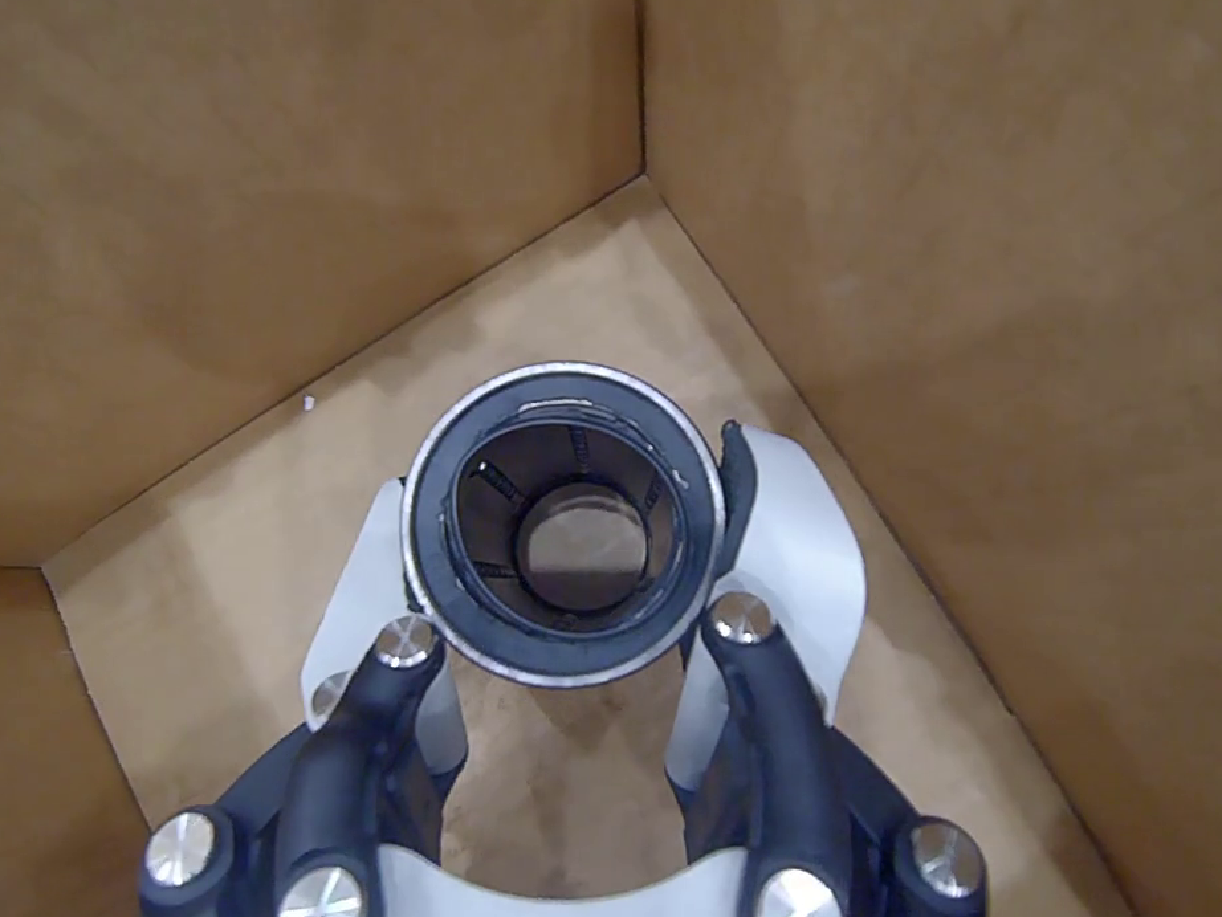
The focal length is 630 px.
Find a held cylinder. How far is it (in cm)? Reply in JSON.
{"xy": [562, 431], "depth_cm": 10.5}
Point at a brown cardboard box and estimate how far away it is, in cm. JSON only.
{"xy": [957, 204], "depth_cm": 7.7}
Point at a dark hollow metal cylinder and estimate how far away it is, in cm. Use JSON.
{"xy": [464, 616], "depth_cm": 9.7}
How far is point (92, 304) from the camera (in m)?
0.113
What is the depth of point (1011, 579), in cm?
11.7
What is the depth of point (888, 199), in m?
0.090
